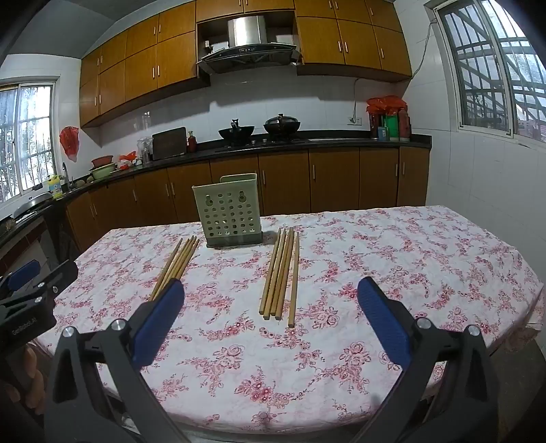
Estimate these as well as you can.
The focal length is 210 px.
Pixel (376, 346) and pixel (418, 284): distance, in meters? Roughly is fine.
0.15
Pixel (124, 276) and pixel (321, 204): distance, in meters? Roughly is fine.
1.52
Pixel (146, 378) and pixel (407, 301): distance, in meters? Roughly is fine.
0.37
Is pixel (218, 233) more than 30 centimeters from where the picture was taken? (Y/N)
Y
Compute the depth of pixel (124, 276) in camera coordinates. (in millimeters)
361
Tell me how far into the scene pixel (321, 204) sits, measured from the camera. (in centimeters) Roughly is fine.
167
